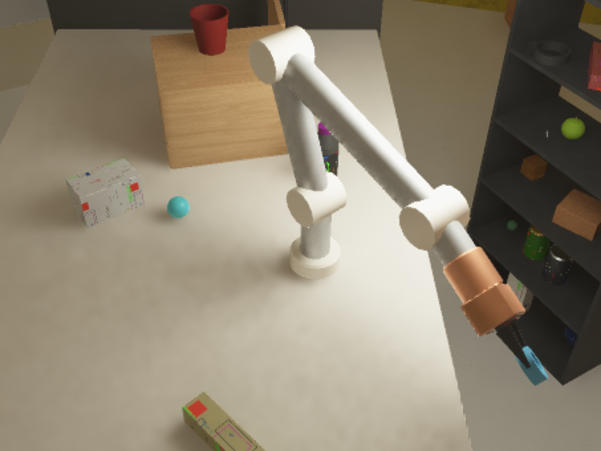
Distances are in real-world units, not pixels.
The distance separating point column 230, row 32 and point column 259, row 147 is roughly 0.9 ft.
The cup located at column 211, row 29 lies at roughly 4.7 ft from the camera.
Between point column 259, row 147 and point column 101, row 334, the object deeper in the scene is point column 259, row 147.
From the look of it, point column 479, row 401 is 6.9 ft from the camera.
